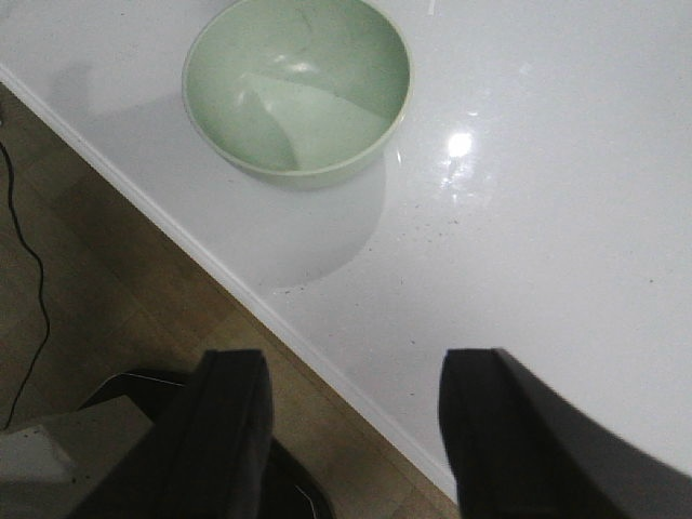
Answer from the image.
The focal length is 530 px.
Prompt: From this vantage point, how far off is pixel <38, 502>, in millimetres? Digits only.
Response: 580

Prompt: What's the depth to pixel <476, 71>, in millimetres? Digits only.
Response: 384

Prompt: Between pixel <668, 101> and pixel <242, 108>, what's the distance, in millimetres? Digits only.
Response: 292

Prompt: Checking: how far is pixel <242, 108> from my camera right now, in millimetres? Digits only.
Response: 349

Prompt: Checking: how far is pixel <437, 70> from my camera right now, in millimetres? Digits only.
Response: 384

